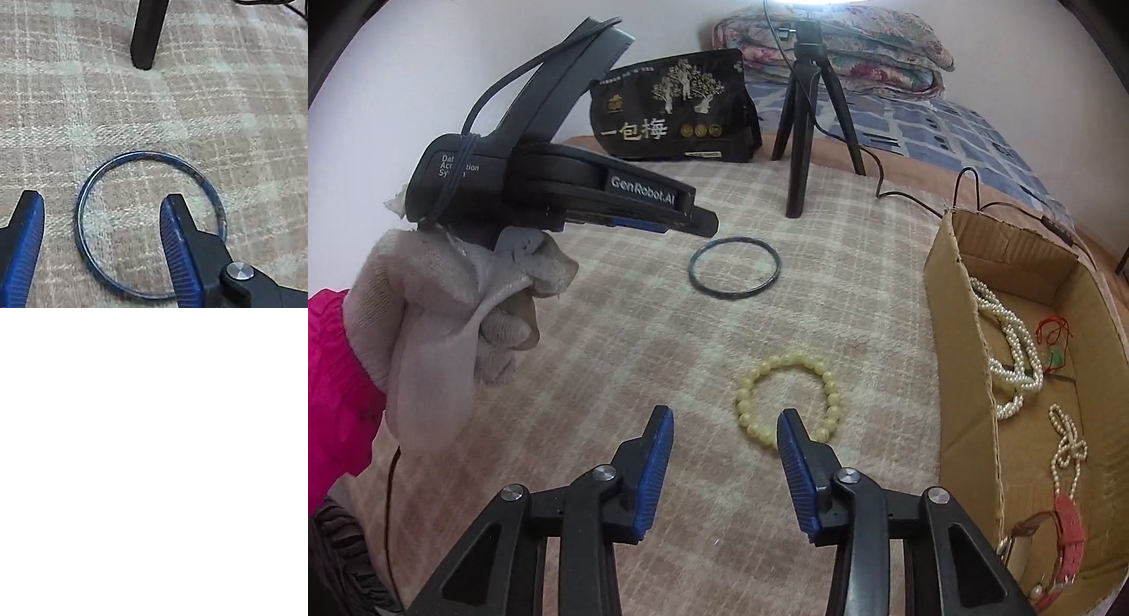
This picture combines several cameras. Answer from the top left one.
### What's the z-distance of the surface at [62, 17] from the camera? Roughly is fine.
7 in

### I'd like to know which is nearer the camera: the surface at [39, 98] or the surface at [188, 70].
The surface at [39, 98]

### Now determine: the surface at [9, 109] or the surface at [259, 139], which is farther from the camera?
The surface at [259, 139]

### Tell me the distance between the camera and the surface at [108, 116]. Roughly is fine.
7 in

